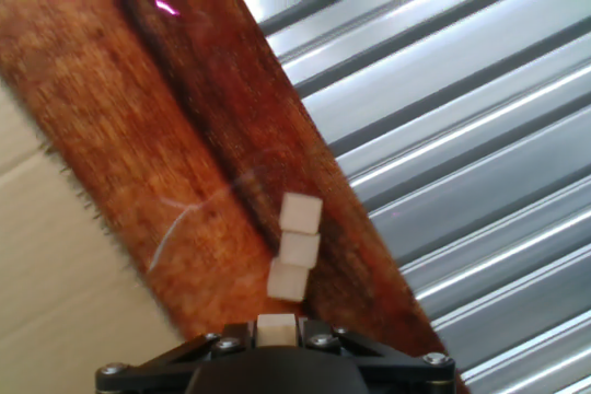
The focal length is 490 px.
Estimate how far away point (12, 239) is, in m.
0.272
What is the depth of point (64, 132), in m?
0.275
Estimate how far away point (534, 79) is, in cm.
28.9
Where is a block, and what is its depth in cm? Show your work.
Location: (301, 207)
Edge pixels: (282, 210), (319, 217)
Size in pixels = sqrt((319 - 282)^2 + (217 - 210)^2) = 38 px
Real size ≈ 2.1 cm
Distance = focal length * real size / size in pixels = 490 * 2.1 / 38 = 27.1 cm
